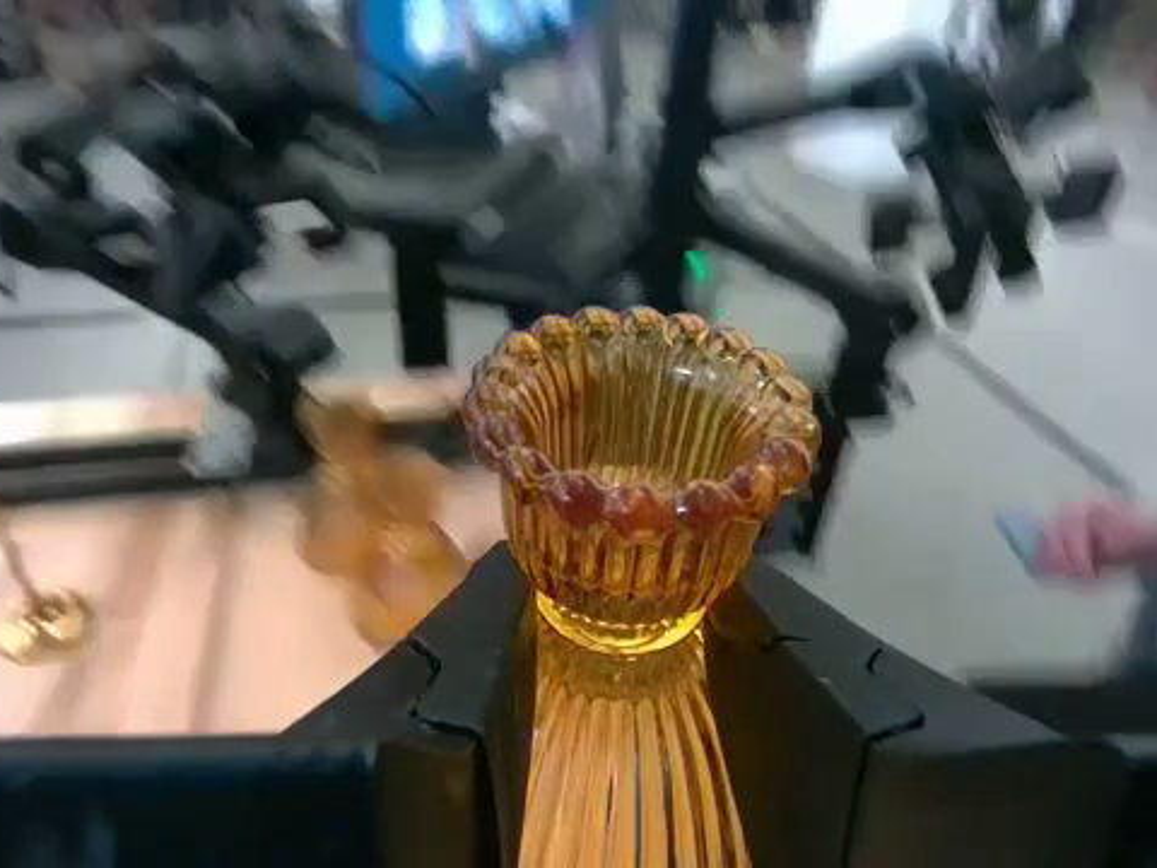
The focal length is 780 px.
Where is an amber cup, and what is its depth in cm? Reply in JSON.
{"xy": [642, 420], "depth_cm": 10.3}
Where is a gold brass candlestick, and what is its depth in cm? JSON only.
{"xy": [42, 630], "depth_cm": 58.2}
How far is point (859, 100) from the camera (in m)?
0.709
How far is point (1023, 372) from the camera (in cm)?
264.5
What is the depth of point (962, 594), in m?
1.818
